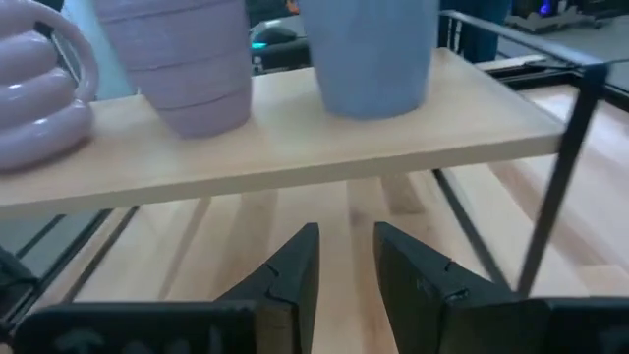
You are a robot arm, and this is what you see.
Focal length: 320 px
How do I get my jaws over to the mugs at (35, 98)? Need all three directions.
Options: left by 19.9 cm, down by 3.2 cm, forward by 12.2 cm | right by 19.9 cm, down by 3.2 cm, forward by 12.2 cm | left by 19.9 cm, up by 3.2 cm, forward by 12.2 cm | right by 19.9 cm, up by 3.2 cm, forward by 12.2 cm
=> left by 19.9 cm, up by 3.2 cm, forward by 12.2 cm
